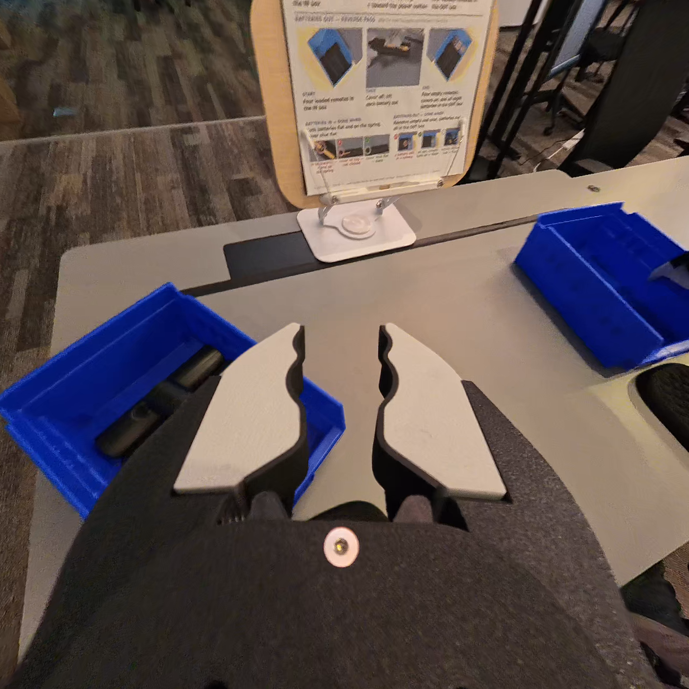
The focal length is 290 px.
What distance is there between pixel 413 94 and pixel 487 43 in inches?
5.01

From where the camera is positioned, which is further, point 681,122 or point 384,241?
point 681,122

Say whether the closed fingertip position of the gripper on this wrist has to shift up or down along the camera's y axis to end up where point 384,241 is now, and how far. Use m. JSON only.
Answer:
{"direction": "up", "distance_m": 0.206}

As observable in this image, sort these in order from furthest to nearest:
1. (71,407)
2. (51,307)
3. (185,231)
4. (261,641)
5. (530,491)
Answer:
1. (51,307)
2. (185,231)
3. (71,407)
4. (530,491)
5. (261,641)

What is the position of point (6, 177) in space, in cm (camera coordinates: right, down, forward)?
(-202.8, -100.2, 173.7)

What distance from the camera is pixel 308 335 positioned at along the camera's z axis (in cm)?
47.5

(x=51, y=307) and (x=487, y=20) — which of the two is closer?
(x=487, y=20)

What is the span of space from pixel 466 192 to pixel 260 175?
165.2 cm

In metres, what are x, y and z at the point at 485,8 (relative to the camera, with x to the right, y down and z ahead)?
(0.185, -0.442, 0.380)

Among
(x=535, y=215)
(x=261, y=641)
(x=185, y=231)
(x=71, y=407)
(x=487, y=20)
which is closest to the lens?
(x=261, y=641)

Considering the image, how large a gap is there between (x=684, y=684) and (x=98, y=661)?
0.553 metres

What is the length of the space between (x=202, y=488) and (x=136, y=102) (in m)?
3.435

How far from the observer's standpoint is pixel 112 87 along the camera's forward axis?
2.440m

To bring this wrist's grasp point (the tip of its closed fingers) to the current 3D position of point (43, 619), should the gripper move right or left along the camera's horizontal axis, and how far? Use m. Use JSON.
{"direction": "left", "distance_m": 0.045}

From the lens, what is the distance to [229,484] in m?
0.062

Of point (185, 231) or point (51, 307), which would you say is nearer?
point (185, 231)

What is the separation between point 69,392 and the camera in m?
0.340

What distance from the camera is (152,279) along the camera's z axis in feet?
1.657

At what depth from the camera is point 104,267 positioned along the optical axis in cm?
51.1

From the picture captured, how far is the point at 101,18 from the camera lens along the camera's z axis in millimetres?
3274

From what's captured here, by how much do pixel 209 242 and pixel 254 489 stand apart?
602mm

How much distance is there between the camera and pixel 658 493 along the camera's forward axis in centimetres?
39.1

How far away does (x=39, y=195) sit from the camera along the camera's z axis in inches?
66.01

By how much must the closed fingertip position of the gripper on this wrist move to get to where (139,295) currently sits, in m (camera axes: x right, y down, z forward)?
(-0.343, -0.074, 0.342)

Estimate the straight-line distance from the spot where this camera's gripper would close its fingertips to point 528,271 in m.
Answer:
0.587

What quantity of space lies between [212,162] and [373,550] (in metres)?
2.465

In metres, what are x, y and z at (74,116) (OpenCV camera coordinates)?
(-2.019, -1.707, 2.161)
